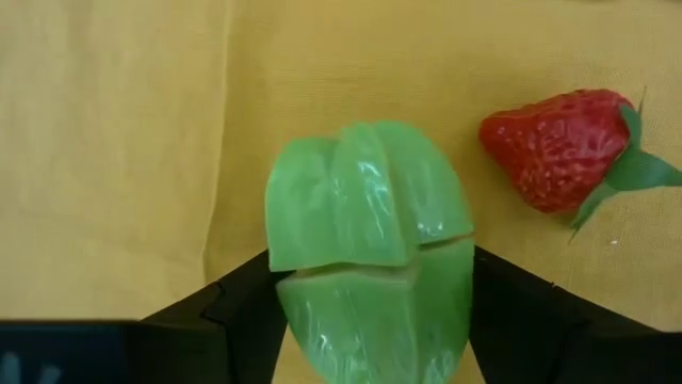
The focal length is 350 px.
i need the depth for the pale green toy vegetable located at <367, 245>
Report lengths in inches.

Estimated at 3 in.

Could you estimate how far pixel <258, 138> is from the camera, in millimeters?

It's about 116 mm away.

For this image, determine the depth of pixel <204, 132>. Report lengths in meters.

0.12 m from the camera.

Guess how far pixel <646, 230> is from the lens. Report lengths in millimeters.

96 mm from the camera.

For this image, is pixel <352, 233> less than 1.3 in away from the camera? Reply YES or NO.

NO

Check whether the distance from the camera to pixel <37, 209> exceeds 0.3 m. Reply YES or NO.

NO

